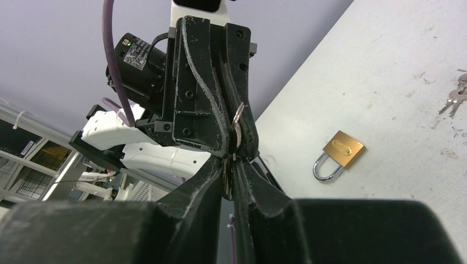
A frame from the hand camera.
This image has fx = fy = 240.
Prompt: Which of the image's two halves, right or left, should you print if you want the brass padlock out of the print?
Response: left

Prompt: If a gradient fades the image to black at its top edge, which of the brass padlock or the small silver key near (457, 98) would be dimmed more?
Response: the small silver key

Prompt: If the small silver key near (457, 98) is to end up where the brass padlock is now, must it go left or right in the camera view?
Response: left

